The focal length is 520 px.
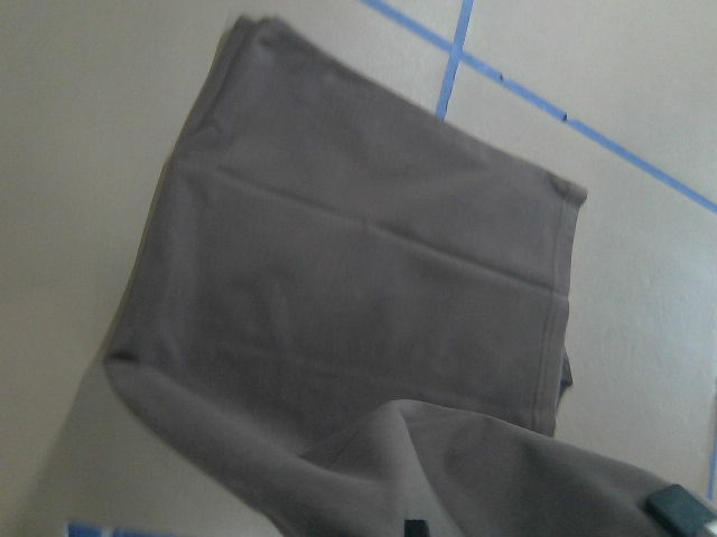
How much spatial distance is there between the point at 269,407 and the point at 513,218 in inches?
10.00

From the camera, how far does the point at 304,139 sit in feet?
1.216

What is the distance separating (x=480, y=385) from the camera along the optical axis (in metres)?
0.413

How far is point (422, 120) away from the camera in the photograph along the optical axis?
1.358 ft

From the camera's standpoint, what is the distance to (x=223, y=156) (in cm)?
34.6

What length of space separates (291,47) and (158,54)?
9.2 cm

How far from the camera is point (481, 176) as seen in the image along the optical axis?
0.433m

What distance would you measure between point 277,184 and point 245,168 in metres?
0.023

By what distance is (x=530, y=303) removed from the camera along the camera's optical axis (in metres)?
0.442

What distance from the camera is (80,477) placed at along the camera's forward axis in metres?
0.295

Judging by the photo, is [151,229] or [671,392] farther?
[671,392]

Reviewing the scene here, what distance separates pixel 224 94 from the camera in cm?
35.1

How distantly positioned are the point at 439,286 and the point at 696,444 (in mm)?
334

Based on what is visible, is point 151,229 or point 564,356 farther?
point 564,356

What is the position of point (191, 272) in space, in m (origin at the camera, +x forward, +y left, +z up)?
(0.331, 0.107, -0.001)

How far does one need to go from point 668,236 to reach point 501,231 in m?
0.213

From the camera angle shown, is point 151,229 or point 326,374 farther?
point 326,374

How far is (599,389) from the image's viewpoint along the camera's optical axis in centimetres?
46.8

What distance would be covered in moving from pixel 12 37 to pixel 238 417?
0.864 ft

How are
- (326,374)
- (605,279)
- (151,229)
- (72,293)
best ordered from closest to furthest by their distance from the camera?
(72,293), (151,229), (326,374), (605,279)

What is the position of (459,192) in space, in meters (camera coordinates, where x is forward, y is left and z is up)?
(0.423, -0.082, 0.064)

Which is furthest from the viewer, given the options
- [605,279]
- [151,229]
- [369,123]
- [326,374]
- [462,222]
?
[605,279]

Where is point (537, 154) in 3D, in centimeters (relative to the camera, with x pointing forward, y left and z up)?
(46.2, -15.8, 10.3)
